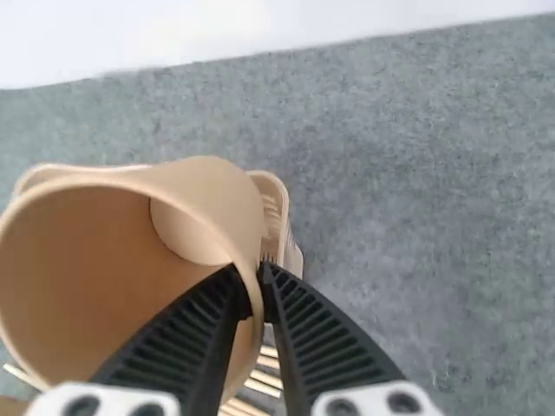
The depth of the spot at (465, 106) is 36.4 centimeters.
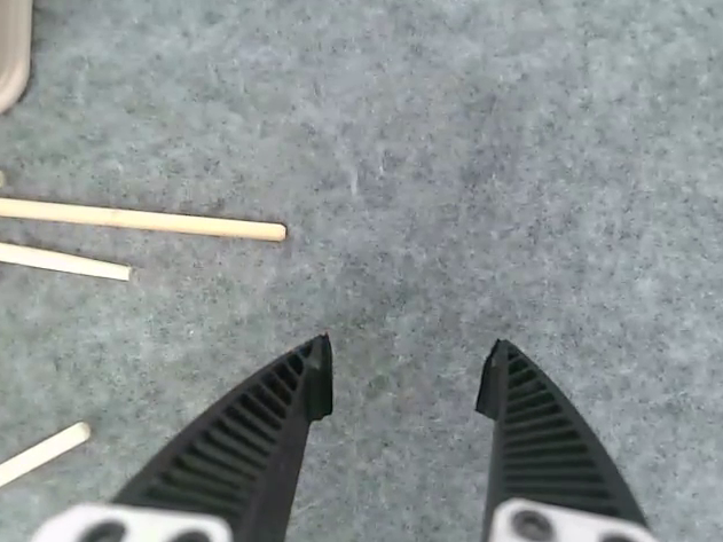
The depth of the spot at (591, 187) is 18.4 centimeters.
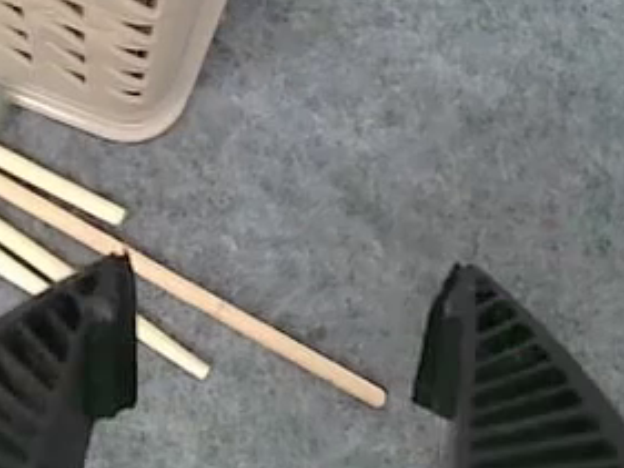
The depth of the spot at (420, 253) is 30.4 centimeters.
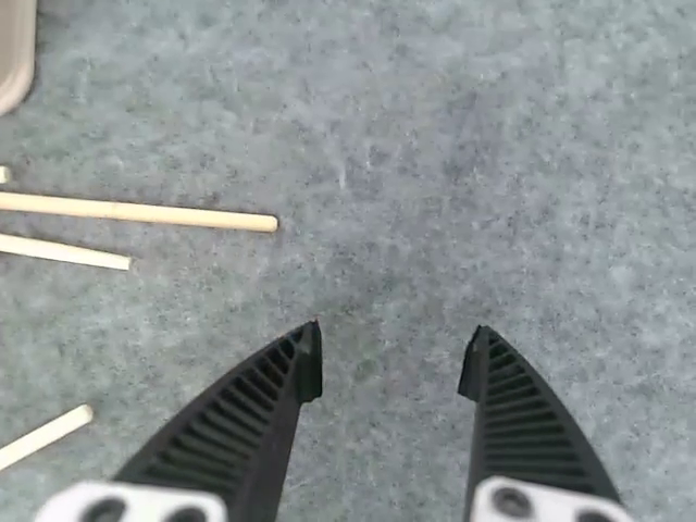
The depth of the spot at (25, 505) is 14.8 centimeters.
